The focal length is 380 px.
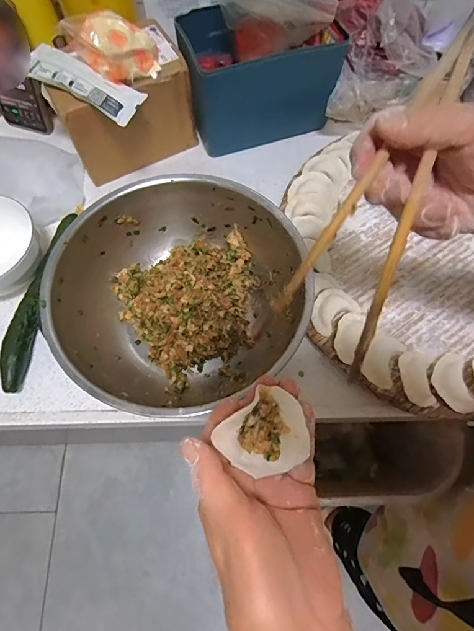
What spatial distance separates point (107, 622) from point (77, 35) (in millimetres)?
1272

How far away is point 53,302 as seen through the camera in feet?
1.259

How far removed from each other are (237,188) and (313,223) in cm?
11.3

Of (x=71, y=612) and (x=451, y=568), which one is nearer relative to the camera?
(x=451, y=568)

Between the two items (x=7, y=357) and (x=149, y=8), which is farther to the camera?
(x=149, y=8)

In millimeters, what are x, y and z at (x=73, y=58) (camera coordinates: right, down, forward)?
(-189, -298, 437)

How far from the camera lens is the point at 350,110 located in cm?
52.9

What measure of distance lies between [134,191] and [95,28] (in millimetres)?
183

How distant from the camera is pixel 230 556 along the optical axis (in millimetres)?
187

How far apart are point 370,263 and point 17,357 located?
1.423ft

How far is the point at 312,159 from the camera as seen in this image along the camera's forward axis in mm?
526

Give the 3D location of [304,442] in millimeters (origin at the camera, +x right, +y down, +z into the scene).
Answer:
(42, 80, 238)

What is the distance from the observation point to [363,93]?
20.91 inches

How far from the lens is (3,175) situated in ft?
1.727

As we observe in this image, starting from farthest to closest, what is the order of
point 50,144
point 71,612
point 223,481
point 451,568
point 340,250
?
point 71,612, point 50,144, point 340,250, point 451,568, point 223,481

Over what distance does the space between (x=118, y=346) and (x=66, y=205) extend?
9.08 inches

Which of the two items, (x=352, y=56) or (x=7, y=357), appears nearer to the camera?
(x=7, y=357)

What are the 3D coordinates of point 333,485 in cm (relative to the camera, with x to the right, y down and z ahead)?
(13.7, 24.0, 53.4)

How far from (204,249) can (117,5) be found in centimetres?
34.4

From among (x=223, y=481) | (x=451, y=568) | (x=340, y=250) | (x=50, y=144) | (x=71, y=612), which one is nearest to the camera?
(x=223, y=481)

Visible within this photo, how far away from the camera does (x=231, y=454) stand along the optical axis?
0.783 ft

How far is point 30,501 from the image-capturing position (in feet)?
3.662

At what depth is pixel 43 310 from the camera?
37.2 cm
